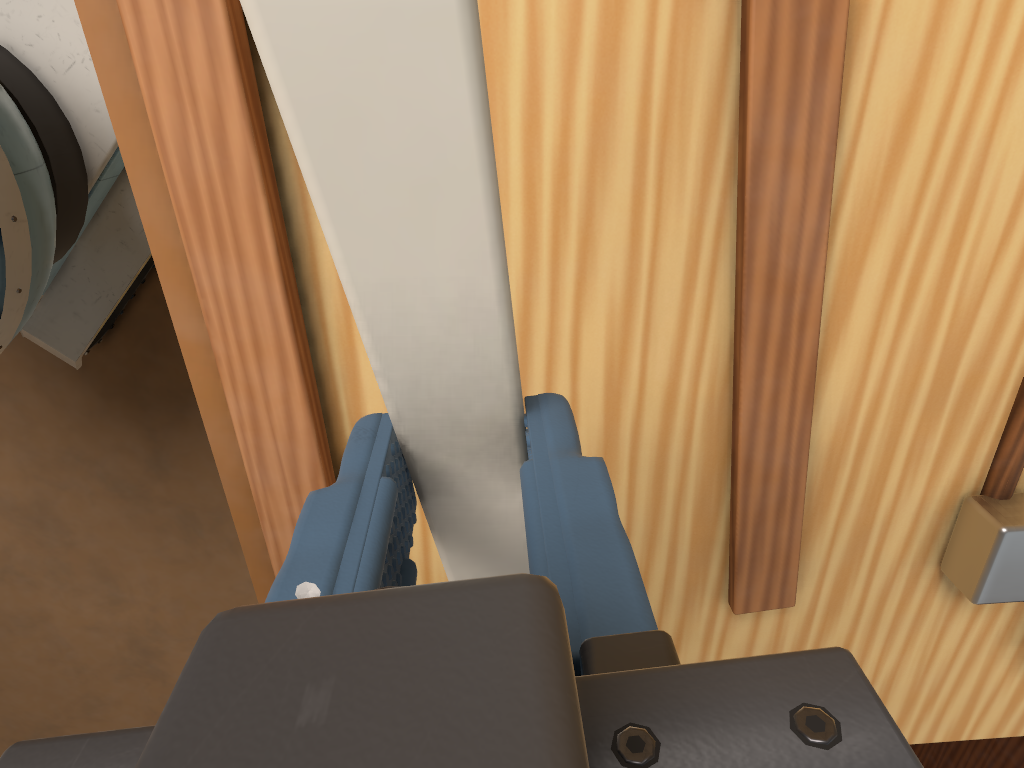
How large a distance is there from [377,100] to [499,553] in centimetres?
13.2

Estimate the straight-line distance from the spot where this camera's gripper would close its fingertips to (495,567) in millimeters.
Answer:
50

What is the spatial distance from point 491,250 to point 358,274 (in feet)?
0.077

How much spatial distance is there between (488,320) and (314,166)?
41 millimetres

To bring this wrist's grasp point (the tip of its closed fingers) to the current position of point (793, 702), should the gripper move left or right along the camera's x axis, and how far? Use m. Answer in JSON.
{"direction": "right", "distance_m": 0.040}

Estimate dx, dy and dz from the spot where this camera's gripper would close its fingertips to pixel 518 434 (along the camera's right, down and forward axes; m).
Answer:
(0.012, -0.005, -0.013)

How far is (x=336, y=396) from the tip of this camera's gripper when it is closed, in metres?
0.358

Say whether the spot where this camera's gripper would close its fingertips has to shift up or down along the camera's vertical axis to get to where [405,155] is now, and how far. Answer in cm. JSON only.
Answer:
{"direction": "up", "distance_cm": 5.1}

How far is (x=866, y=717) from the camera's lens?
2.43 inches

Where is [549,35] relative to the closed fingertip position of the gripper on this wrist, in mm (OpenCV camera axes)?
(34, -232, 229)

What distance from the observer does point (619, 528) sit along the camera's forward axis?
0.343 ft

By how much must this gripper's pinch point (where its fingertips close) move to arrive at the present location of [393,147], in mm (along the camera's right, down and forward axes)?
(-7, -52, -65)

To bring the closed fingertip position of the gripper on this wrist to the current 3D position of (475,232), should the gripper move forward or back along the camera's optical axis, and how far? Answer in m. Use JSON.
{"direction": "back", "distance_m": 0.053}

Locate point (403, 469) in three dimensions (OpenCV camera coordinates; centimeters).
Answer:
(-2.6, 2.1, 15.0)

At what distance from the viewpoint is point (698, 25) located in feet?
1.271

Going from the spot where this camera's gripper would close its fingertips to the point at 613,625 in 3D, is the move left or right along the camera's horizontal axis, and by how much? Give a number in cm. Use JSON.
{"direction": "right", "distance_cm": 2.5}

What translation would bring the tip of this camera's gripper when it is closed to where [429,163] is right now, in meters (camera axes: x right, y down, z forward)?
(-0.002, -0.050, -0.063)

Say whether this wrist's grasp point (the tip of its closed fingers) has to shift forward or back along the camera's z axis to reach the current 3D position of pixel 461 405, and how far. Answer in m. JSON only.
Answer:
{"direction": "back", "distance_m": 0.023}

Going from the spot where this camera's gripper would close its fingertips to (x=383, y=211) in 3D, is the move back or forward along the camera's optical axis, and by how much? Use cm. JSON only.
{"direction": "back", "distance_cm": 5.8}

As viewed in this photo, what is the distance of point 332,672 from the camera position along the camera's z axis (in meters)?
0.047
